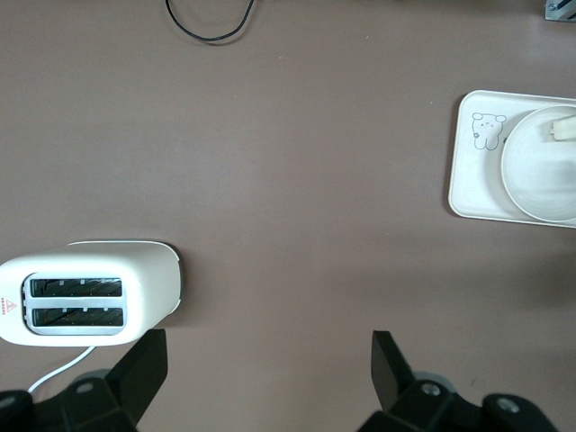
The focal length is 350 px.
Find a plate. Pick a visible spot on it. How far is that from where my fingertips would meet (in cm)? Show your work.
Where the fingertips would meet: at (268, 351), depth ≈ 16.4 cm
Plate: at (539, 175), depth ≈ 61.3 cm
Forward = object depth − fingertip depth = 61.3 − 16.4 = 44.9 cm
Right of the fingertips ≈ 45.1 cm
Down from the fingertips ≈ -14.0 cm
Straight-line distance = √(forward² + right² + down²) = √(44.9² + 45.1² + (-14.0)²) = 65.2 cm
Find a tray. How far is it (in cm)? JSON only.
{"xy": [472, 175], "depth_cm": 61.5}
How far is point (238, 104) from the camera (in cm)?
62.0
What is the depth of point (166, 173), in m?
0.628
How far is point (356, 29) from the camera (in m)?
0.610
